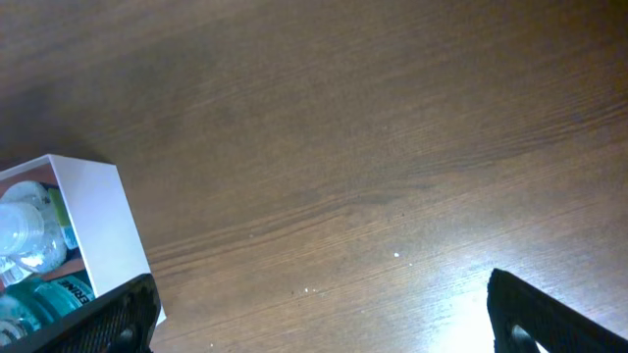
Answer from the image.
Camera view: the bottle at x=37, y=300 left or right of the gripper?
left
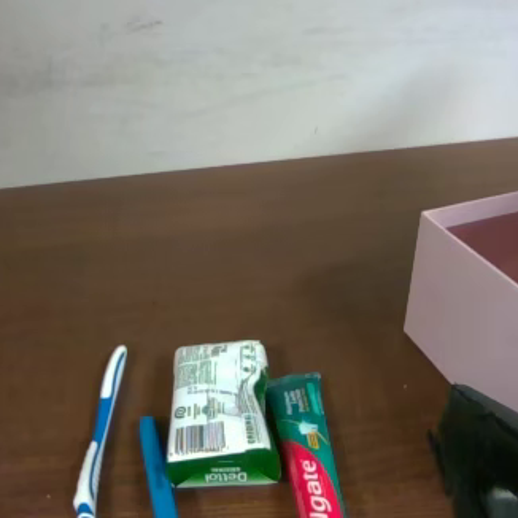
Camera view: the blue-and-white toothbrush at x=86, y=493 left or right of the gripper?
left
